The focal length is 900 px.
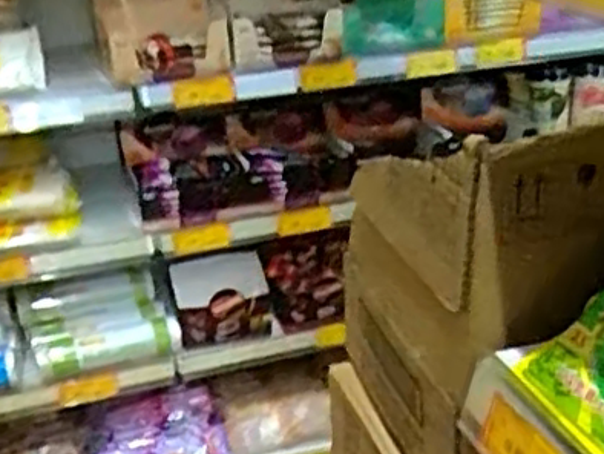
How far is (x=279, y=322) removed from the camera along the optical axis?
5.494ft

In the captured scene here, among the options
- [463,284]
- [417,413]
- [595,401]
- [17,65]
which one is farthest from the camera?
[17,65]

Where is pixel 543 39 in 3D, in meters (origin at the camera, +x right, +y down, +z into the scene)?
(0.409, -0.317, 1.519)

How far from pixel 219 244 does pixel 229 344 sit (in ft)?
0.67

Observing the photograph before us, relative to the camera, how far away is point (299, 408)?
1.70m

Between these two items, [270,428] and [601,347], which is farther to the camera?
[270,428]

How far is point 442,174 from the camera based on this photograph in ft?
1.67

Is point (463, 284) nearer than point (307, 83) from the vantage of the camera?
Yes

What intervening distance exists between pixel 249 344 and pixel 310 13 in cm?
60.4

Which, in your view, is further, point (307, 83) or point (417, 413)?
point (307, 83)

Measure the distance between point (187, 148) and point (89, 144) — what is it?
26.7cm

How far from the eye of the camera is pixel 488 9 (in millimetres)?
1591

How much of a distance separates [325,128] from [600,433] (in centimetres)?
133.1

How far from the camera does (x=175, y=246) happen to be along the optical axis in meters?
1.56

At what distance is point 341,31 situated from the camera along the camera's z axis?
1.56m

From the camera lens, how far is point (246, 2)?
1.67 meters

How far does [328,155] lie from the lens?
170.8 cm

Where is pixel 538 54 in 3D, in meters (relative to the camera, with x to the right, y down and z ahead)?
(0.410, -0.297, 1.552)

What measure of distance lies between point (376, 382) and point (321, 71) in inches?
35.90

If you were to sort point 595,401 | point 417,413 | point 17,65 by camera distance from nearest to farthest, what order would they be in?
point 595,401 < point 417,413 < point 17,65

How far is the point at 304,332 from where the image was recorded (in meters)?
1.66

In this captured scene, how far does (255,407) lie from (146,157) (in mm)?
529

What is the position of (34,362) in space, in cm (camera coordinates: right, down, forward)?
(-46.2, 23.6, 157.8)
